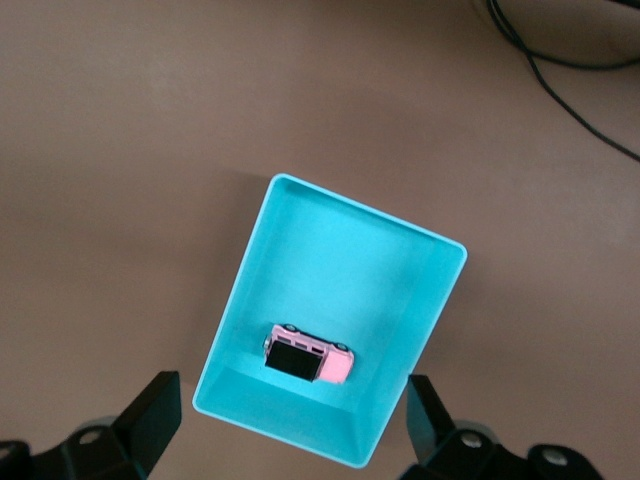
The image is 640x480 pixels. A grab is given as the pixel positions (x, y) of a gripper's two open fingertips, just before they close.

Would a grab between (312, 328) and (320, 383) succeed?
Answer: Yes

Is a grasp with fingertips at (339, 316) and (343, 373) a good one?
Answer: No

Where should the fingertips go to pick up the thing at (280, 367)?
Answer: [[288, 377], [306, 322]]

